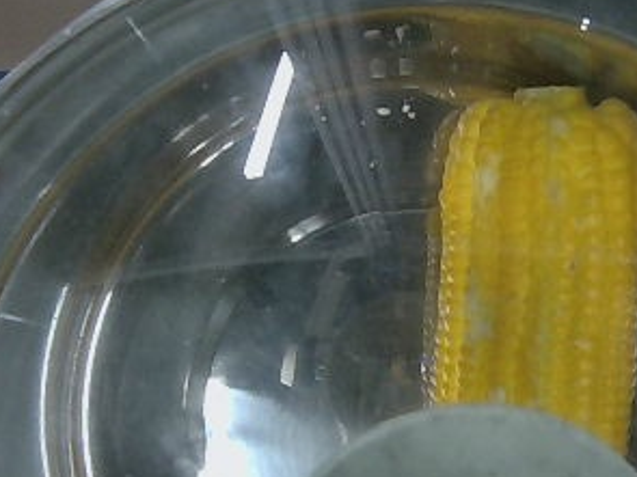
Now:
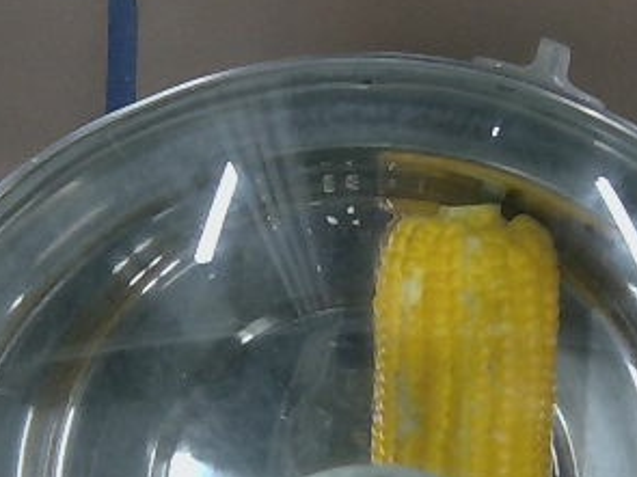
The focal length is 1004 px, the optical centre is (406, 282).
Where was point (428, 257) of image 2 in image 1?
[506, 142]
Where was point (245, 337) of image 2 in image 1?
[292, 238]
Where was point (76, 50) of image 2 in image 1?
out of view
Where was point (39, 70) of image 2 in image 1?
out of view
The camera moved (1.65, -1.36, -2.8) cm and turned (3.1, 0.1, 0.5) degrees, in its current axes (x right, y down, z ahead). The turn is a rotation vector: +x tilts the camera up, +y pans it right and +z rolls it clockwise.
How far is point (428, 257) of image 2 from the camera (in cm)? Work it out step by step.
Same point in image 1: (506, 142)
Lens distortion: small
With the camera's turn undone = (506, 142) rotated by (-3.1, -0.1, -0.5) degrees = (503, 196)
Shift in x = 503 - 428 = 75 px
Pixels from centre = 503 - 406 = 97 px
Depth = (focal length · move right - pixels from centre · move ahead) / shift = (1004 · 1.65 - 97 · (-2.8)) / 75 = (1656.6 - (-271.6)) / 75 = 1928.2 / 75 = 25.7 cm
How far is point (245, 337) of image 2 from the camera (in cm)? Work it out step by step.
Same point in image 1: (292, 238)
Lens distortion: small
With the camera's turn undone = (292, 238) rotated by (-3.1, -0.1, -0.5) degrees = (290, 293)
Shift in x = 290 - 245 = 45 px
Pixels from centre = 290 - 406 = -116 px
Depth = (focal length · move right - pixels from centre · move ahead) / shift = (1004 · 1.65 - (-116) · (-2.8)) / 45 = (1656.6 - 324.8) / 45 = 1331.8 / 45 = 29.6 cm
